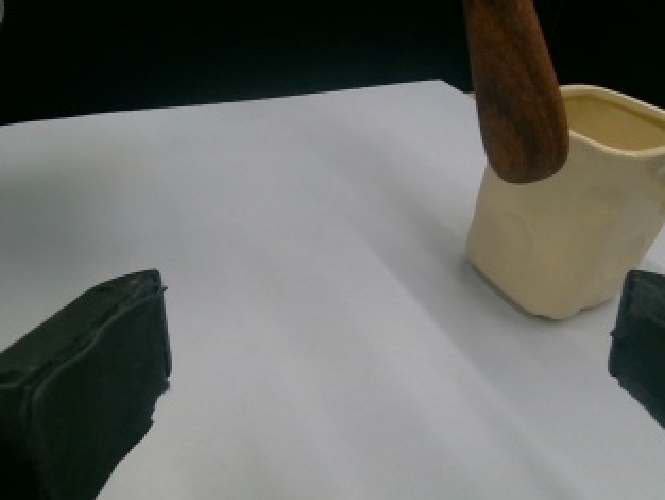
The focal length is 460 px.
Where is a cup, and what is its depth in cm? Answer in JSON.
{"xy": [564, 228], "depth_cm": 22.8}
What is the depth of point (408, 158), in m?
0.425
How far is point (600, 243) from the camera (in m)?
0.228
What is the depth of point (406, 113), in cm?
51.0
